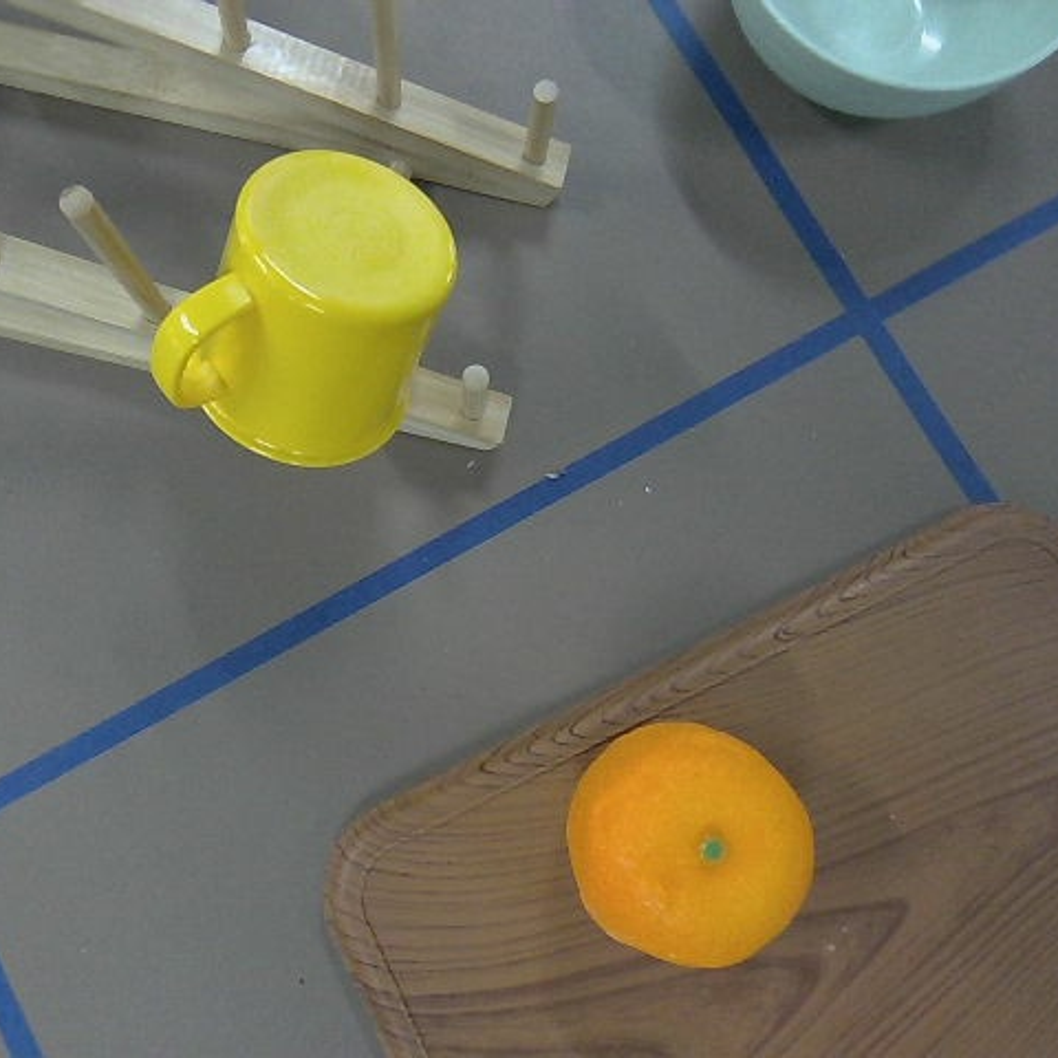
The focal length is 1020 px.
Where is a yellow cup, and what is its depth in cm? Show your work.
Pixel: (296, 347)
Edge pixels: (240, 442), (398, 175)
Apparent span = sqrt((398 - 240)^2 + (442 - 175)^2) = 310 px
Real span ≈ 9.4 cm
Distance from the camera = focal length * real span / apparent span = 1020 * 9.4 / 310 = 30.9 cm
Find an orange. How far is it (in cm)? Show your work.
Pixel: (688, 836)
Edge pixels: (576, 788), (800, 900)
Apparent span = sqrt((800 - 576)^2 + (900 - 788)^2) = 250 px
Real span ≈ 7.2 cm
Distance from the camera = focal length * real span / apparent span = 1020 * 7.2 / 250 = 29.4 cm
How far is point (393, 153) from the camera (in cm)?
38.9
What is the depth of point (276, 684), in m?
0.375
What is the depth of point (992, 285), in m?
0.395
